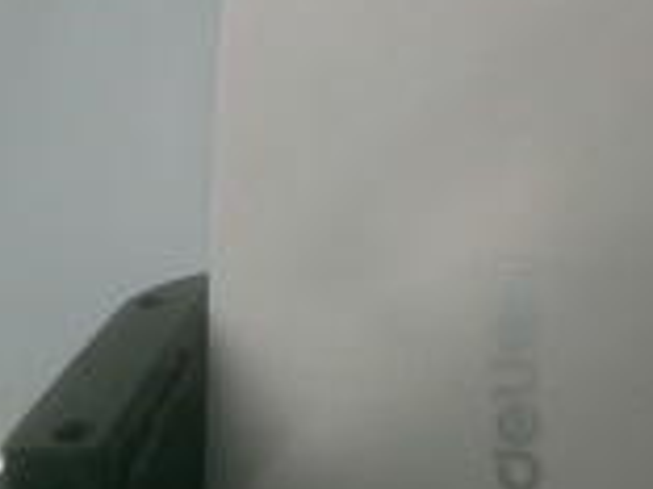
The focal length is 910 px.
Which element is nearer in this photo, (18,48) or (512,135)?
(512,135)

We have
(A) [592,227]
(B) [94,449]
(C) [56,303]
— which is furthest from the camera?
(C) [56,303]

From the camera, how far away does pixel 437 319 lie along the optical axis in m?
0.087

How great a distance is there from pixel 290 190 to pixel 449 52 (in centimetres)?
2.2

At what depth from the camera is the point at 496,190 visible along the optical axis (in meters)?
0.090

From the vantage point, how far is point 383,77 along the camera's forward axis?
3.65 inches

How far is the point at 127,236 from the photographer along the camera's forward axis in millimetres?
124

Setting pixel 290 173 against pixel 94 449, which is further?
pixel 290 173

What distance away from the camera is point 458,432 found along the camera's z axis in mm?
86

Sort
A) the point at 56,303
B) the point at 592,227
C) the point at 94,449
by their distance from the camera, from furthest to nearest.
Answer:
the point at 56,303
the point at 592,227
the point at 94,449

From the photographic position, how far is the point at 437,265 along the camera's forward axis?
88mm

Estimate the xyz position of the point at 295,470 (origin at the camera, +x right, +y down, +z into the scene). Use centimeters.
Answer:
(-0.3, 2.2, 8.7)

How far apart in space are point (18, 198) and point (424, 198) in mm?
60

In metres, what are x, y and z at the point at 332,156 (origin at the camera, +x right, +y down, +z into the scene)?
(0.001, -0.009, 0.091)

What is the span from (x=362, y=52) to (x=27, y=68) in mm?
55

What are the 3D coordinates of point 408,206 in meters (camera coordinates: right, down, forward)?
(0.008, -0.004, 0.090)

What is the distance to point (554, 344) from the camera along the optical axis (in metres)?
0.087

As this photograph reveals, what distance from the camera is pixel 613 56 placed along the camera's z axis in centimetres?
9.3

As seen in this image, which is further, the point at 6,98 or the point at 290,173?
the point at 6,98

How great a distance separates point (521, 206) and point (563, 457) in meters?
0.025

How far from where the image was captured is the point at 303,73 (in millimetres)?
93
